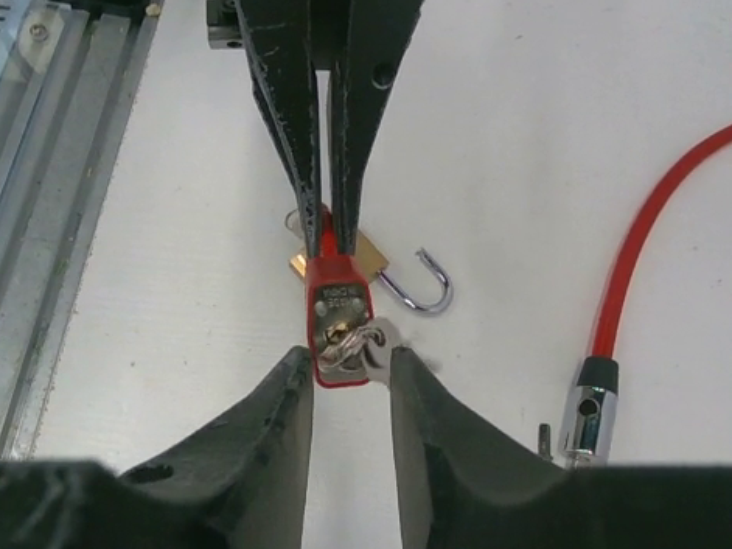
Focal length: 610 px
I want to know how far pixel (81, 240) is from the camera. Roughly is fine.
366 millimetres.
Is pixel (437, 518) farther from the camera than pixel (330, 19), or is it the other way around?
Pixel (330, 19).
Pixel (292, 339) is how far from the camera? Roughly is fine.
356 millimetres.
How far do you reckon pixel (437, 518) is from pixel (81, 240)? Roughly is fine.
350 millimetres.
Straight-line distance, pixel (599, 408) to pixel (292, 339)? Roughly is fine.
179 millimetres.
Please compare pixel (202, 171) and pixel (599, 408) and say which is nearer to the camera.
Pixel (599, 408).
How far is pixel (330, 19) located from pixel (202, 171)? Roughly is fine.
236 millimetres.
